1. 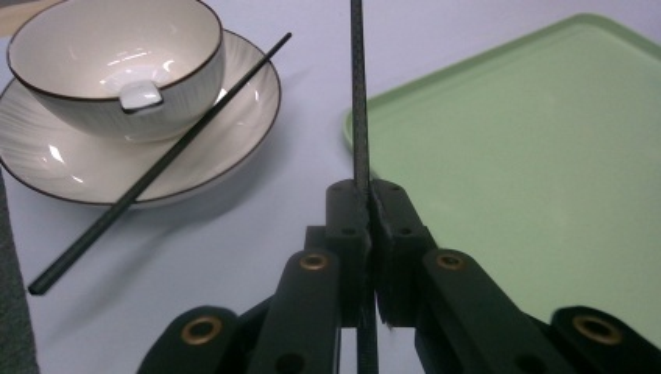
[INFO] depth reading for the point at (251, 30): 33.7 centimetres
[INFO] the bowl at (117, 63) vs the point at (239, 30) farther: The point at (239, 30)
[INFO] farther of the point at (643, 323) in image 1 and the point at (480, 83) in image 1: The point at (480, 83) in image 1
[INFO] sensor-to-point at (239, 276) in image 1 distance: 19.9 centimetres
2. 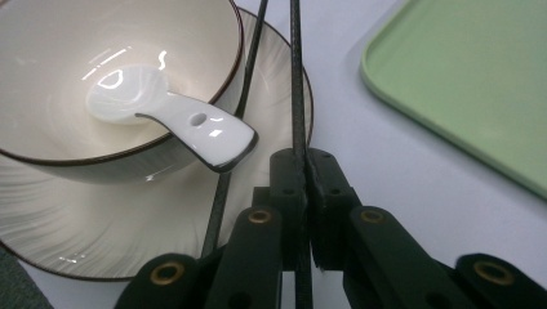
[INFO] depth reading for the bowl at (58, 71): 14.2 centimetres
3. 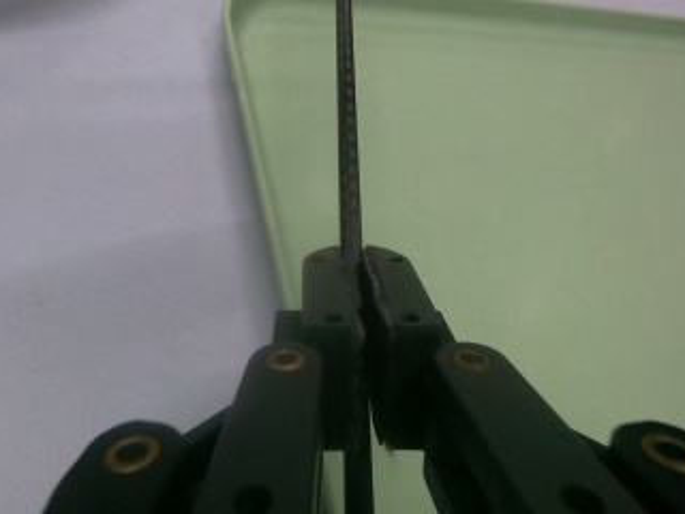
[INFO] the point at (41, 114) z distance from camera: 14.6 centimetres
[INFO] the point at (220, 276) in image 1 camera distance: 19.8 centimetres
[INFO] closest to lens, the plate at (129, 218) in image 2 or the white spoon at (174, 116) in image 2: The white spoon
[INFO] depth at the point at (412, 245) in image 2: 5.9 centimetres
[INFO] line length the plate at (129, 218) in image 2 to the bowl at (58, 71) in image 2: 8.4 centimetres
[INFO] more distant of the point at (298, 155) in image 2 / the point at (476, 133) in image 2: The point at (476, 133) in image 2
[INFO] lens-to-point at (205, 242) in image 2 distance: 13.1 centimetres
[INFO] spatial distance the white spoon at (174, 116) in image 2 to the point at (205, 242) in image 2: 6.5 centimetres
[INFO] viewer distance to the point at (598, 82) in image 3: 26.3 centimetres
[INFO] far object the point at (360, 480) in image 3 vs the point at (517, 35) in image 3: The point at (517, 35) in image 3
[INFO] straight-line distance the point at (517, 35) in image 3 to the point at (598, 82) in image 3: 5.3 centimetres
